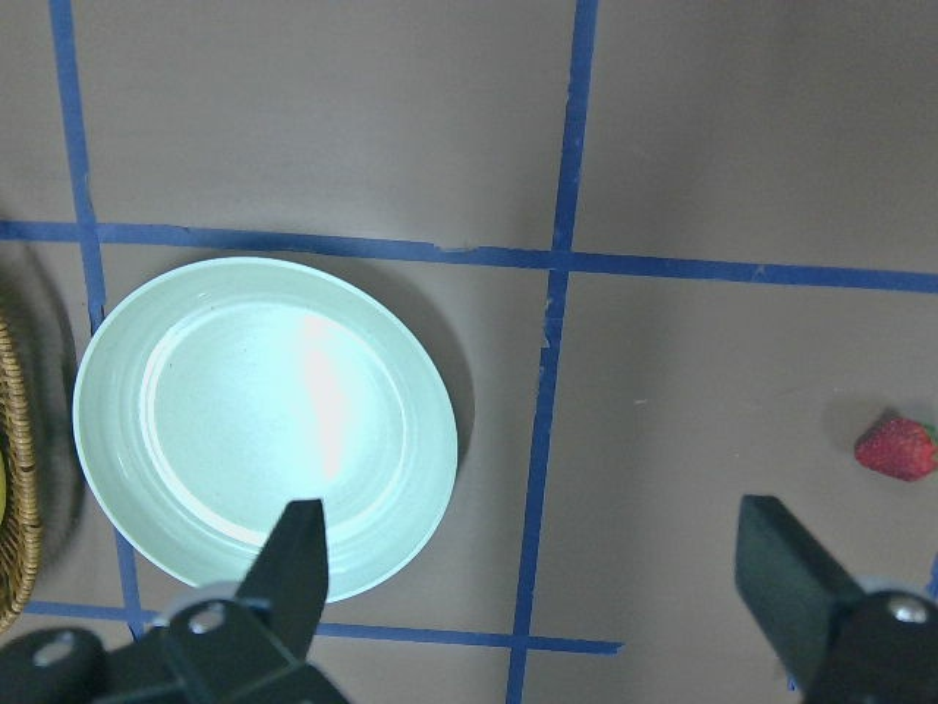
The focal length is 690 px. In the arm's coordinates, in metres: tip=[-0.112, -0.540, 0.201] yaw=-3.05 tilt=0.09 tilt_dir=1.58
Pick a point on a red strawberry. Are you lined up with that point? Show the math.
Red strawberry: at (897, 448)
Where the gripper would land: (514, 310)
Offset right in the image ≈ 0.194 m
Offset up in the image ≈ -0.069 m
Image right, in the arm's axes = (cos(yaw), sin(yaw)) = (cos(-3.05), sin(-3.05)) = (-0.996, -0.091)
Image up, in the arm's axes = (-sin(yaw), cos(yaw)) = (0.091, -0.996)
Move = offset right * image right + offset up * image up = 0.194 * (-0.996, -0.091) + (-0.069) * (0.091, -0.996) = (-0.200, 0.051) m
New position = tip + move = (-0.112, -0.540) + (-0.200, 0.051) = (-0.312, -0.489) m
Length of the move = sqrt((-0.200)^2 + 0.051^2) = 0.206 m
Lined up (within 0.02 m)? 0.206 >= 0.02, so no
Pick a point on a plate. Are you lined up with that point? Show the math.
Plate: at (249, 385)
Where the gripper would land: (514, 310)
Offset right in the image ≈ -0.139 m
Offset up in the image ≈ -0.037 m
Image right, in the arm's axes = (cos(yaw), sin(yaw)) = (cos(-3.05), sin(-3.05)) = (-0.996, -0.091)
Image up, in the arm's axes = (-sin(yaw), cos(yaw)) = (0.091, -0.996)
Move = offset right * image right + offset up * image up = -0.139 * (-0.996, -0.091) + (-0.037) * (0.091, -0.996) = (0.135, 0.050) m
New position = tip + move = (-0.112, -0.540) + (0.135, 0.050) = (0.023, -0.490) m
Length of the move = sqrt(0.135^2 + 0.050^2) = 0.144 m
Lined up (within 0.02 m)? 0.144 >= 0.02, so no
